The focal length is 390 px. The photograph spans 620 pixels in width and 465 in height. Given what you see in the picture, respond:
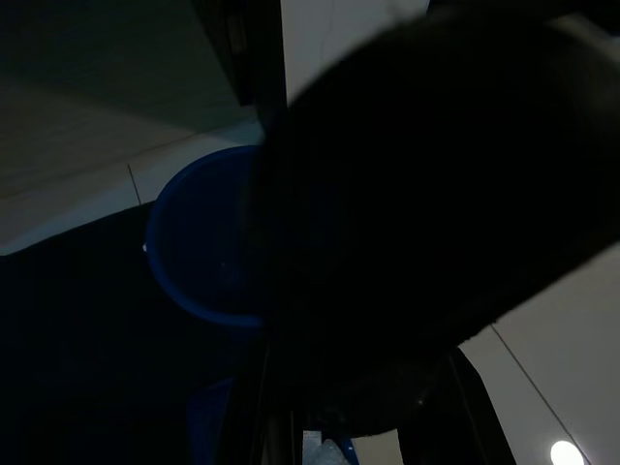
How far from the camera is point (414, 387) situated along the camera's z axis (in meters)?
0.07

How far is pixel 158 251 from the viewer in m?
0.50

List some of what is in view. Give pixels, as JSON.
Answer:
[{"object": "blue bucket", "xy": [203, 242]}]

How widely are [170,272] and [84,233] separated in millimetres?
421

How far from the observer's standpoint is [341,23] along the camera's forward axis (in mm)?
734

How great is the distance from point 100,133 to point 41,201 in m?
0.21

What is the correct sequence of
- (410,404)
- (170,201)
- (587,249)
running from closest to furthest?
(587,249) < (410,404) < (170,201)

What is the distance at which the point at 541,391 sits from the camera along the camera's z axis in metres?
0.69

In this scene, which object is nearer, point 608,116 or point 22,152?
point 608,116

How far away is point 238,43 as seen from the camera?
2.723 ft

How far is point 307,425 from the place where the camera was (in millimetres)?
76

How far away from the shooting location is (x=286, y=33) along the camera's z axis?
0.70 m

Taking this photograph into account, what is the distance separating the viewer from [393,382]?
6.6 centimetres

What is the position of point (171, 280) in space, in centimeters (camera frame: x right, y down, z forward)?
(-17.4, 6.2, 48.9)

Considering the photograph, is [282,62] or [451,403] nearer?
[451,403]

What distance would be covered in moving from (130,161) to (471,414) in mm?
949

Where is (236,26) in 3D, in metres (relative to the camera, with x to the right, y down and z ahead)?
(-0.152, -0.423, 0.802)

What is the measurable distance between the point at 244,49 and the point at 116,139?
1.204 feet
